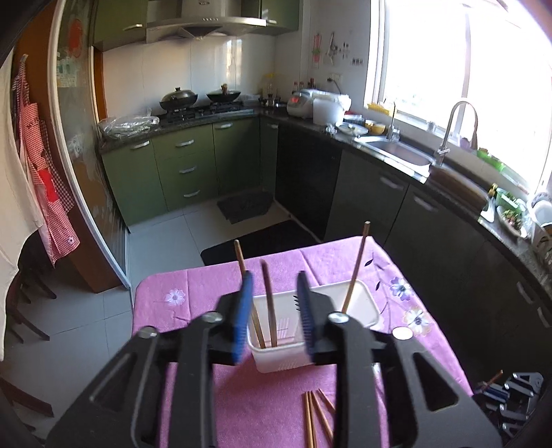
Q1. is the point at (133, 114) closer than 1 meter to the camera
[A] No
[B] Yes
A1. A

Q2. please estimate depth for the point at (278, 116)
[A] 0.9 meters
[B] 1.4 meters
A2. B

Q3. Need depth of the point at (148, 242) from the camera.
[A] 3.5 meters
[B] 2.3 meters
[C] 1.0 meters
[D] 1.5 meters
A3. D

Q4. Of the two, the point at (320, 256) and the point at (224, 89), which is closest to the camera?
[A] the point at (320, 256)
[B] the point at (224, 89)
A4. A

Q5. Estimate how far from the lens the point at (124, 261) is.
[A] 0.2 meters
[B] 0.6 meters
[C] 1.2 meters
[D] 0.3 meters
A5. C

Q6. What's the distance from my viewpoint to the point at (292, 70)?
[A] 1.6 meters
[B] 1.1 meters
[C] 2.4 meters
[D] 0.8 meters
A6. A

